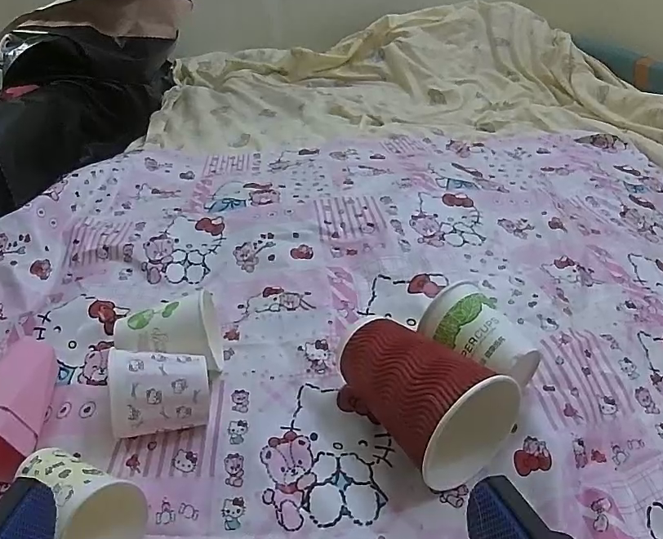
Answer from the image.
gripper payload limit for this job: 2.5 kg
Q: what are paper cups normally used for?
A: they're normally used for holding drinks.
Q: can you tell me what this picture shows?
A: several paper cups lie on a pink and white cartoon-print sheet, with a rumpled pale yellow cloth behind them and a dark bag-like item at the upper left.
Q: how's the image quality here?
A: a bit soft and grainy, but clear enough
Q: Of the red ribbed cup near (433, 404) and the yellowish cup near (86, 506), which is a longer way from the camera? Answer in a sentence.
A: It would be the red ribbed cup.
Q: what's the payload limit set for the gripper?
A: the gripper's payload limit is 2.5 kg.
